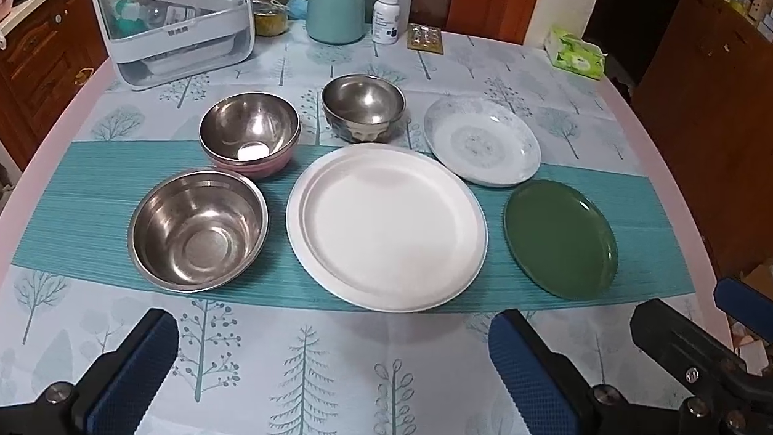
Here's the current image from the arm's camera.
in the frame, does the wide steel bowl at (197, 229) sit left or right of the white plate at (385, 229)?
left

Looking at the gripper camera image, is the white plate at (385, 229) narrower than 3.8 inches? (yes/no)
no

